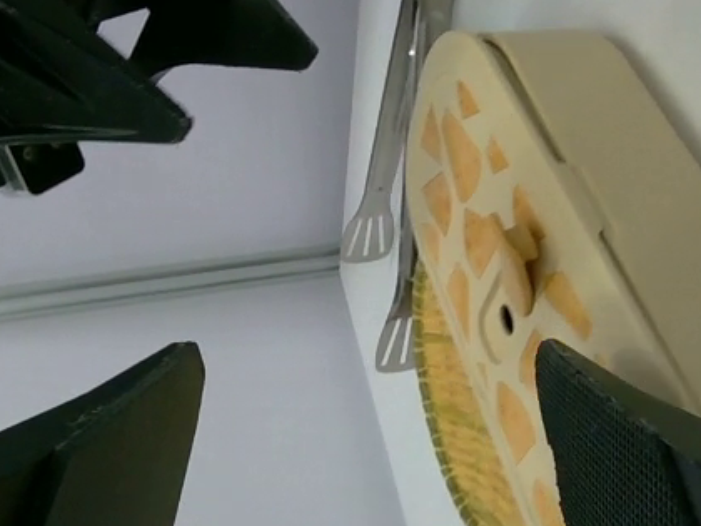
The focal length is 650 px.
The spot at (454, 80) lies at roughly 21.5 cm from the camera.
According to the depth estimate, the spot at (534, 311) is 18.9 cm from the camera.
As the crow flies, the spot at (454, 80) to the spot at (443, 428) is 25.3 cm.
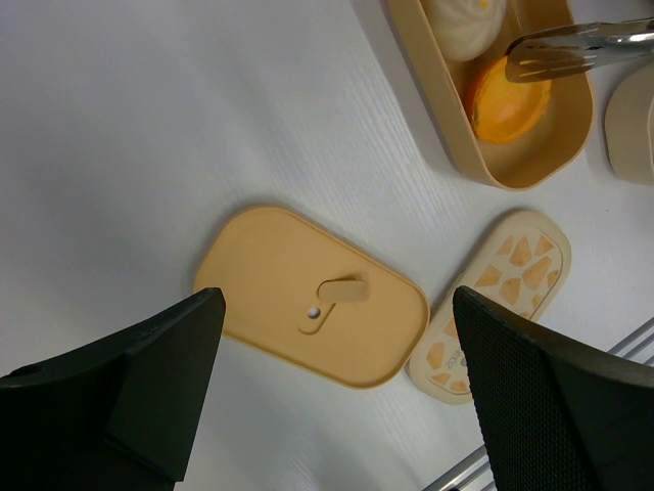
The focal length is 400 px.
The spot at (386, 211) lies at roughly 30.6 cm from the camera.
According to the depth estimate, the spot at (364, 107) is 28.0 cm from the camera.
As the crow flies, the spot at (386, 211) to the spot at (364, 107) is 7.7 cm.
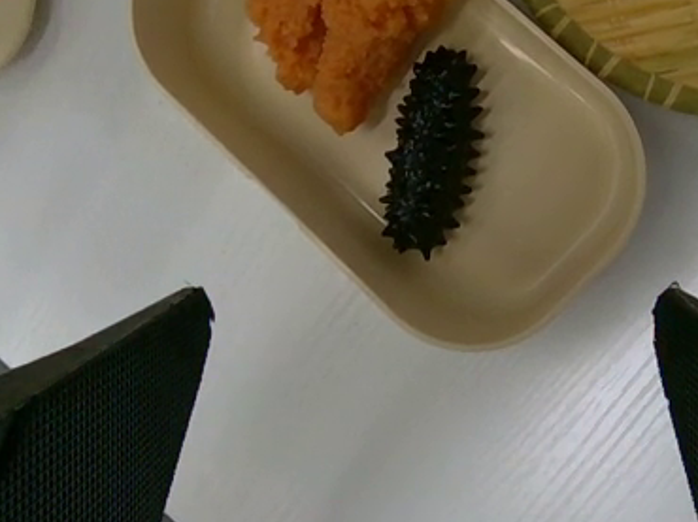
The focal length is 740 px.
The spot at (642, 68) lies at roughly 22.7 cm from the camera.
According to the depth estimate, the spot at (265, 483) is 32.8 cm from the camera.
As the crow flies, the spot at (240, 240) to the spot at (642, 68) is 17.1 cm.
